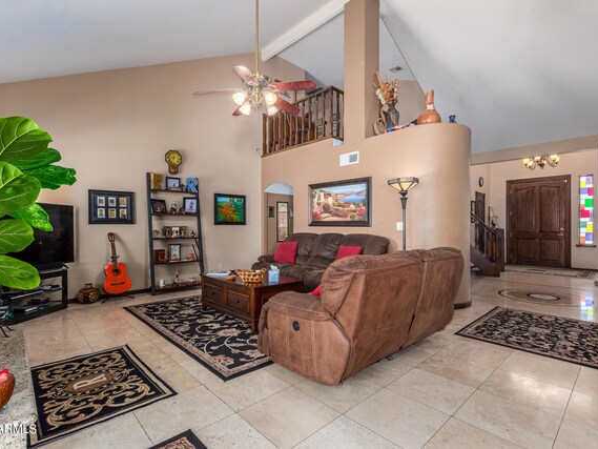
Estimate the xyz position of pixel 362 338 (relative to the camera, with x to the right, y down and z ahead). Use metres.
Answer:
(0.42, 0.75, 2.08)

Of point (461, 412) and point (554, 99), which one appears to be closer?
point (461, 412)

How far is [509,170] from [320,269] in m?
7.65

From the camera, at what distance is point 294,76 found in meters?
7.74

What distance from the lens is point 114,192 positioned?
5.04 metres

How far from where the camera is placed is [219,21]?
4818mm

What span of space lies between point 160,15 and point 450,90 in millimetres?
5145

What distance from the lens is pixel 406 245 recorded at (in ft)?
15.1

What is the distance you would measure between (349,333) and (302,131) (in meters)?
5.05

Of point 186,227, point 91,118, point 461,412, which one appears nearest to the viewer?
point 461,412

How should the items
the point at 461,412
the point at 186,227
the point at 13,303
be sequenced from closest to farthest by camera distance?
the point at 461,412 → the point at 13,303 → the point at 186,227

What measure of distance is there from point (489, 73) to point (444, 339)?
4509 millimetres

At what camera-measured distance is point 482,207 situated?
9302mm

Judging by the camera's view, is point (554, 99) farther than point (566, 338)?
Yes

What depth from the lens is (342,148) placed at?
17.9 ft

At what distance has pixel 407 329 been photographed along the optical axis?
8.45 ft

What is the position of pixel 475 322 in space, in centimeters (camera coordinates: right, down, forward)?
(212, 117, 379)

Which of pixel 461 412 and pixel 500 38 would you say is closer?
pixel 461 412

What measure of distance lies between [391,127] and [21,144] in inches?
195

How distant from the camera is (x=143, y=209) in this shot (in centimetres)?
538

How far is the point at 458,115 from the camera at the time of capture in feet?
21.4

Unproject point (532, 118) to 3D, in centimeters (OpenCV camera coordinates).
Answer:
(430, -196, 581)

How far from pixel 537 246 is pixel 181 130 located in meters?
9.47
